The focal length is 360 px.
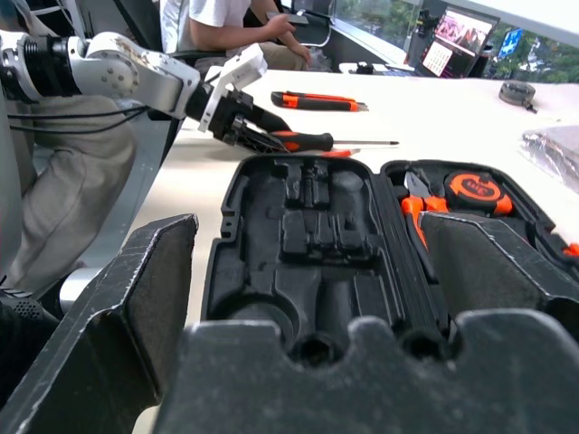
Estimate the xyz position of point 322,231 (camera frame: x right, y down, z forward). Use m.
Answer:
(0.031, 0.014, 0.296)

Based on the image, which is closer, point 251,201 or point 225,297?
point 225,297

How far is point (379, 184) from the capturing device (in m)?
0.35

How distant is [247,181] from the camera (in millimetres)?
351

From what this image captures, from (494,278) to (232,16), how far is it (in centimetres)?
114.0

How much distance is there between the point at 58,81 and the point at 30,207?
0.46 meters

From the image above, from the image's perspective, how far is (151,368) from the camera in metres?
0.06

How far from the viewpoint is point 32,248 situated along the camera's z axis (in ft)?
2.35

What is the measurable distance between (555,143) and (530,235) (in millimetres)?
217

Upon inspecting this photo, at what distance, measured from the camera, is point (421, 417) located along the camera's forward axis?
3.8cm

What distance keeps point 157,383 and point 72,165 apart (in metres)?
0.79

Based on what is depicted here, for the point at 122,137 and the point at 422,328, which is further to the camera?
the point at 122,137

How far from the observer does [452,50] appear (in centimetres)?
97.1

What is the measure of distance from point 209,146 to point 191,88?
0.249ft

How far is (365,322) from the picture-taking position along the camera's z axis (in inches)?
2.03

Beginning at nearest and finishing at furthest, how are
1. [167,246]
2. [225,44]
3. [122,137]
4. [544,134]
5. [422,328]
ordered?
[167,246] → [422,328] → [544,134] → [122,137] → [225,44]

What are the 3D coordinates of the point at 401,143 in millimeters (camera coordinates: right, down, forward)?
(158, -96, 486)

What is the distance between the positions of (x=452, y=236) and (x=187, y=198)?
1.017ft

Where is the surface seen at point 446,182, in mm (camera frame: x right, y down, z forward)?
(163, -32, 360)

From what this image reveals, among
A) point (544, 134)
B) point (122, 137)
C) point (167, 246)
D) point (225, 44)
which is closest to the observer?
point (167, 246)

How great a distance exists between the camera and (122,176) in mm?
797

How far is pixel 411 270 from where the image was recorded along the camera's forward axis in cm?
26.3

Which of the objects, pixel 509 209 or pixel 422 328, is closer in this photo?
pixel 422 328
